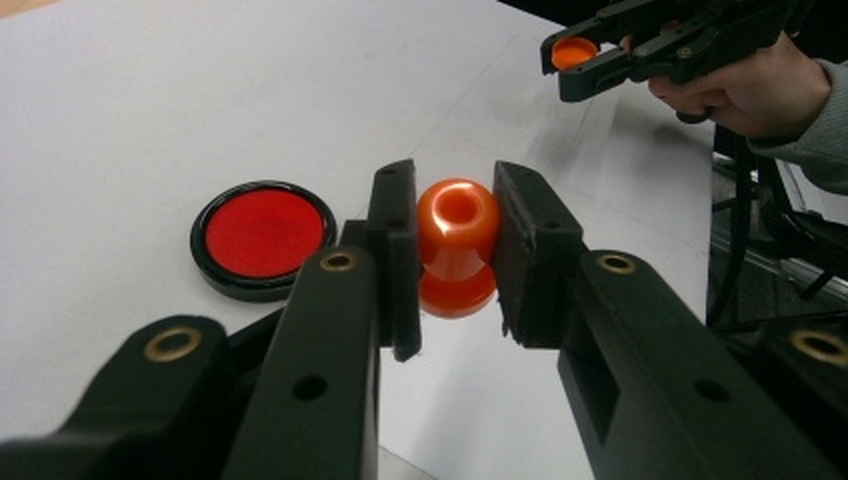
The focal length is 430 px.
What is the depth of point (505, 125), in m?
0.327
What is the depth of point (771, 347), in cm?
6.1
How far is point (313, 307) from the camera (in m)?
0.065
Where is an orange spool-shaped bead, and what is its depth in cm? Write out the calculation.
Position in the image: (457, 205)
Edge pixels: (459, 179), (459, 317)
Span in the image = 317 − 179 = 138 px
Actual span ≈ 3.4 cm
Distance from the camera = focal length × actual span ÷ span in the image = 430 × 3.4 ÷ 138 = 10.6 cm
